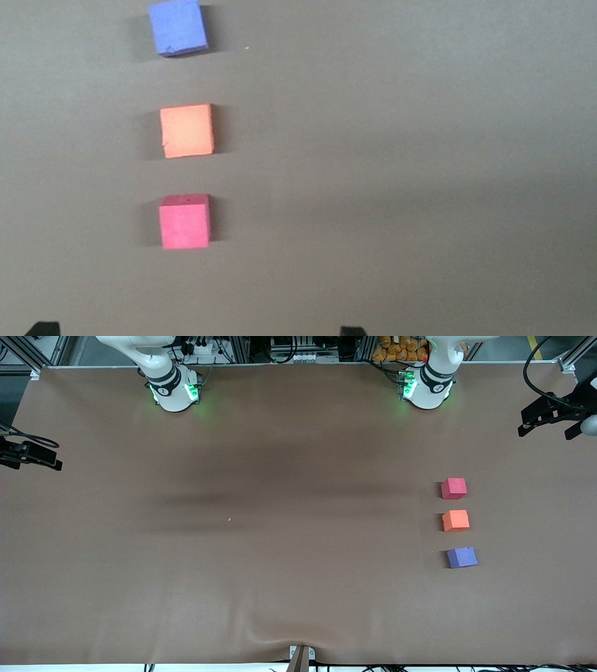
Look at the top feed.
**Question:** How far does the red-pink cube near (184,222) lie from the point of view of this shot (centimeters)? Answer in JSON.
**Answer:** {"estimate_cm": 61.4}

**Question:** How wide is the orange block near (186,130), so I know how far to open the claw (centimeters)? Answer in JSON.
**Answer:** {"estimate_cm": 6.4}

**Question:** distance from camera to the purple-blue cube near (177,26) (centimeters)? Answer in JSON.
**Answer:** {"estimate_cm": 57.1}

